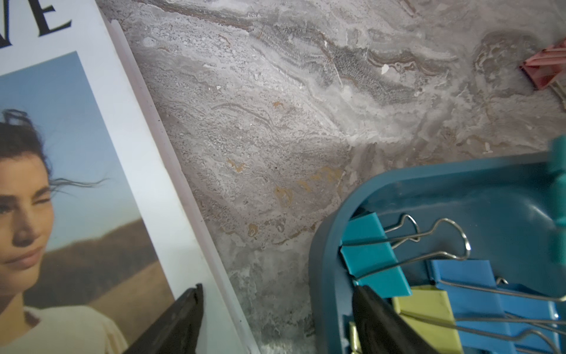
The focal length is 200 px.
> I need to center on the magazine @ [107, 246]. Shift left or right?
Left
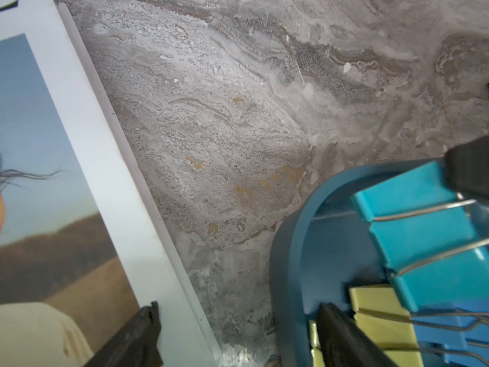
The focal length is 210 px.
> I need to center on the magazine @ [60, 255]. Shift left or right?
Left
